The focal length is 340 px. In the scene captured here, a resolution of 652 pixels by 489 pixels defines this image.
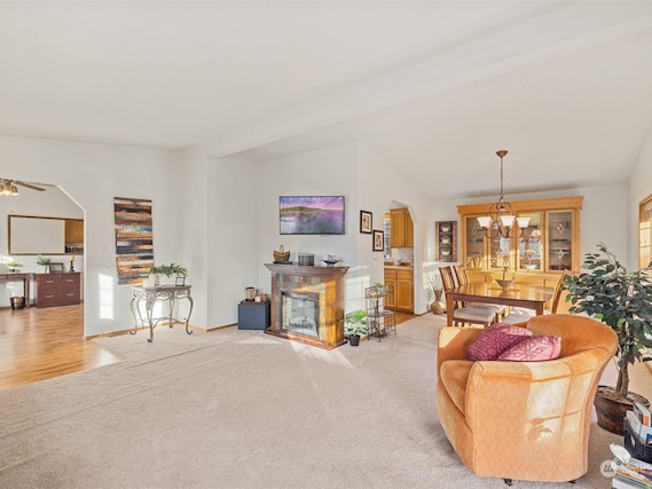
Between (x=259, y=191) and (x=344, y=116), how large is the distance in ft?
8.86

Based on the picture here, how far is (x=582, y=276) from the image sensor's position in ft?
8.22

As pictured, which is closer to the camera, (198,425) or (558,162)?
(198,425)

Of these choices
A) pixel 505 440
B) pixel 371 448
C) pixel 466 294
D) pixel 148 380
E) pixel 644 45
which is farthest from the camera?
pixel 466 294

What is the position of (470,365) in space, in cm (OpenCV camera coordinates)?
(93, 78, 220)

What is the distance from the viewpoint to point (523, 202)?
5625 mm

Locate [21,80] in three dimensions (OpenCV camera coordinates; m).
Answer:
(-2.45, -1.32, 2.67)

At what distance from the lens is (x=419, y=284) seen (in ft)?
20.4

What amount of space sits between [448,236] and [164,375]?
17.4ft

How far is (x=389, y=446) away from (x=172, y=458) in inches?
52.7

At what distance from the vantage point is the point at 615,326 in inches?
87.8

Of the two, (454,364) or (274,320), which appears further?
(274,320)

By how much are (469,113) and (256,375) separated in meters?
3.54

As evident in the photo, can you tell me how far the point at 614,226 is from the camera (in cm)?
526

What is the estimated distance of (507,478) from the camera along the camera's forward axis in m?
1.84

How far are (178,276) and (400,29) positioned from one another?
4.31m

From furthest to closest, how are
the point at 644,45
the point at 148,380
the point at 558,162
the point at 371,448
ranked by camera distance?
the point at 558,162 → the point at 148,380 → the point at 644,45 → the point at 371,448

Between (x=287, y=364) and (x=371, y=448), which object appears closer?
(x=371, y=448)

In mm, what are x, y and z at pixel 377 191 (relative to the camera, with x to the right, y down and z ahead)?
(751, -774, 4987)

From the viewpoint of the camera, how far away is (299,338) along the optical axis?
4509 millimetres

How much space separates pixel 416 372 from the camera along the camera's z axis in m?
3.42

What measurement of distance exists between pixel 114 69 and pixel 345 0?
1.88 meters

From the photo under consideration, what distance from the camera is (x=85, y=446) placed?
7.03 ft
